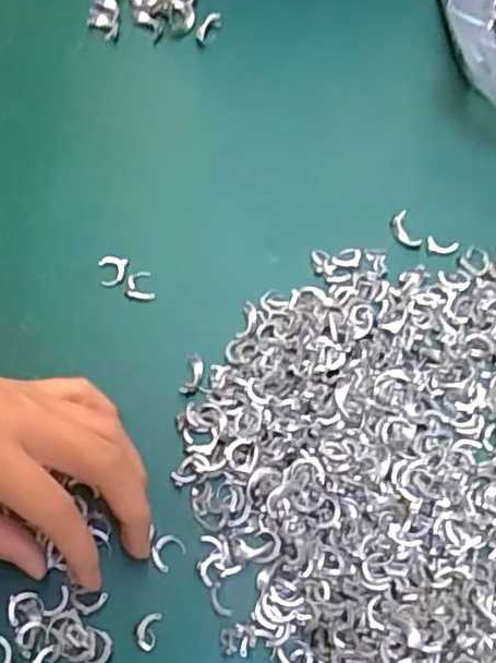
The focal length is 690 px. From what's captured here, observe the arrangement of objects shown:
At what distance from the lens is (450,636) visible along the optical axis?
0.262 meters

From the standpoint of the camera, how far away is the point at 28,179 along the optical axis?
346mm

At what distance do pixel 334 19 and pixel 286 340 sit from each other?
185 millimetres

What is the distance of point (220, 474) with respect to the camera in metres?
0.286

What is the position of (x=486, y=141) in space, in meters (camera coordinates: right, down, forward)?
(0.117, -0.090, 0.374)

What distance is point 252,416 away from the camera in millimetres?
295

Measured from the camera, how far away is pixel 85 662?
25.1 cm

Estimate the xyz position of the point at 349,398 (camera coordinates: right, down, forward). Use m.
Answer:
(0.043, 0.031, 0.301)

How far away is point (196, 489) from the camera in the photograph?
11.21 inches

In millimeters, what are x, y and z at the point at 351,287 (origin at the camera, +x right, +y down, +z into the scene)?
(46, -17, 330)

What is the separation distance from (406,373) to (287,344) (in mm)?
54

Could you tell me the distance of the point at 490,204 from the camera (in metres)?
0.357

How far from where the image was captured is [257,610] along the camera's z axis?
10.45 inches

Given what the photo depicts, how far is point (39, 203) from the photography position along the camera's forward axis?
0.341m

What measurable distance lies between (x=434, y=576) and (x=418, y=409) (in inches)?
2.81
